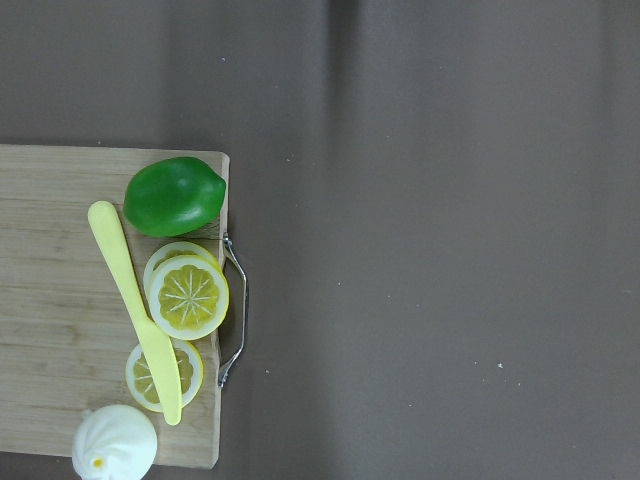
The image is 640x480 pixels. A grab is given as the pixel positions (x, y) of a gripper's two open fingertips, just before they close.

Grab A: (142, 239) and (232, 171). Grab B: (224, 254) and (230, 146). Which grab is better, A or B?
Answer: A

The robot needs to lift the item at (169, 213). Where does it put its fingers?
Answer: [[179, 146], [185, 249]]

